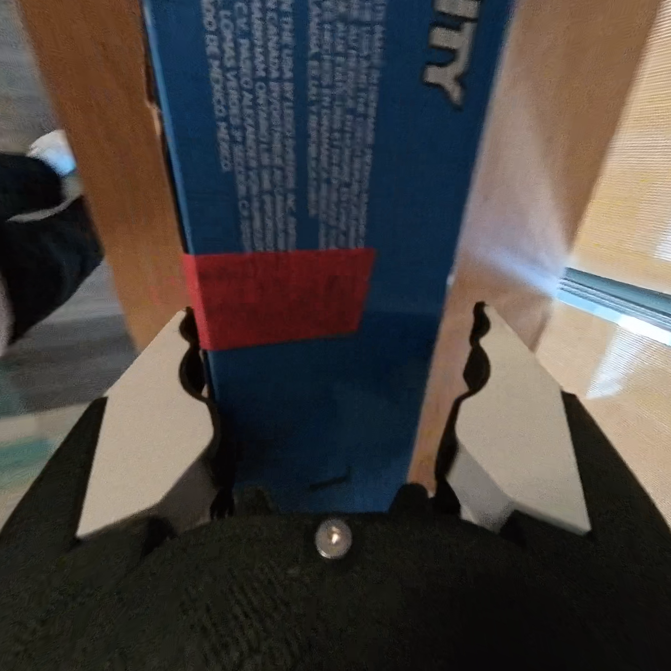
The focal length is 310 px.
Where along the depth axis is the spot at pixel (556, 88), counting from the camera? [cm] Round it.
Answer:
33cm
please estimate depth for the spot at pixel (413, 480)
[cm] Round it.
Answer:
63cm
Say how far the spot at pixel (406, 82) is from the spot at pixel (413, 480). [cm] Round it.
Answer:
68cm
Are the camera and the spot at pixel (259, 266) separated by more than 6cm? Answer yes or no.
Answer:
yes
